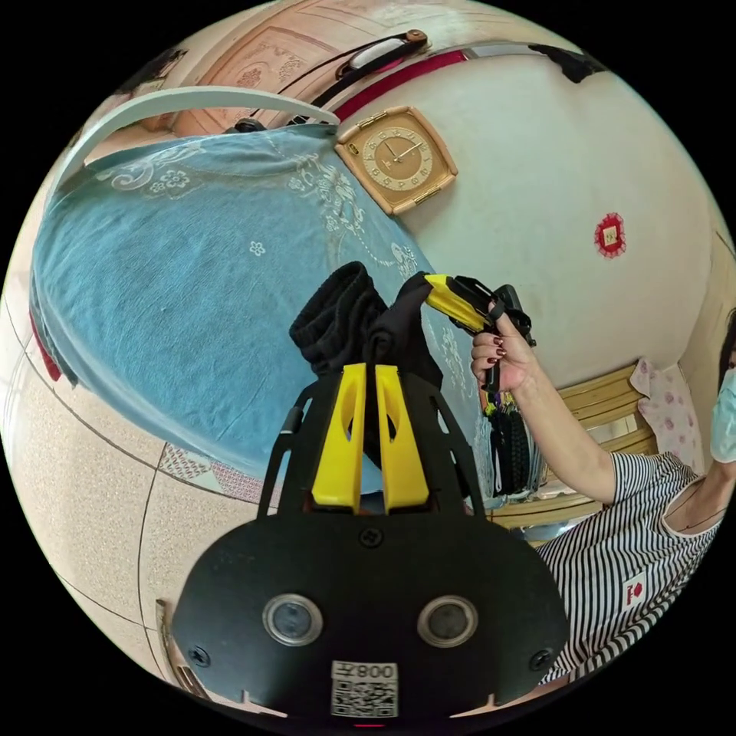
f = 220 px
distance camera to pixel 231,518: 0.418 metres.
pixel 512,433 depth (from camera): 0.767 metres.
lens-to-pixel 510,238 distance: 0.643 metres.
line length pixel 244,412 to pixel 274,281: 0.132 metres.
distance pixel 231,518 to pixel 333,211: 0.750 metres.
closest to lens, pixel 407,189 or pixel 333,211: Pixel 333,211.
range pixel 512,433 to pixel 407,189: 0.977 metres.
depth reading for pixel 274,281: 0.195 metres.
